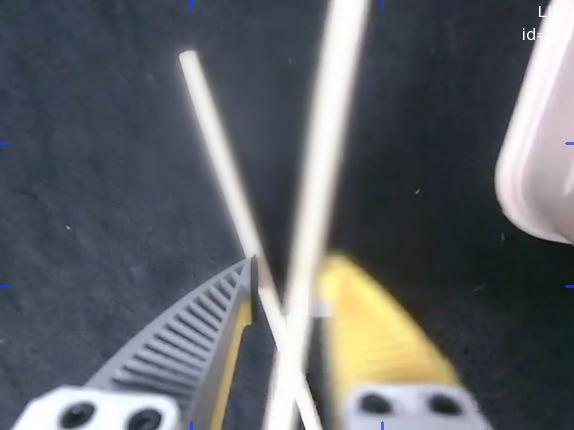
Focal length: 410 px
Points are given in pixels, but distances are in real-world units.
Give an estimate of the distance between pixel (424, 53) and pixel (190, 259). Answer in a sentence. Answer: They're about 89 millimetres apart.
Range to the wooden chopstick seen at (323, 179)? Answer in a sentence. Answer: The camera is 117 millimetres from the wooden chopstick seen at (323, 179).
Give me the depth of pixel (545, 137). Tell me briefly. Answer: Somewhere near 104 millimetres.
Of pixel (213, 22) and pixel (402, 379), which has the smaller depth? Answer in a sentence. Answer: Pixel (402, 379) is in front.
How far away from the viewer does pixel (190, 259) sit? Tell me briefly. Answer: Roughly 128 millimetres.
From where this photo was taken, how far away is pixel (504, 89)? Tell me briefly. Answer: 107 millimetres from the camera.
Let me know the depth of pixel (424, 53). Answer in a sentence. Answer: It's about 105 millimetres away.
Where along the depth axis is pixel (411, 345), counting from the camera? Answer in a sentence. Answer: It's roughly 93 millimetres from the lens.
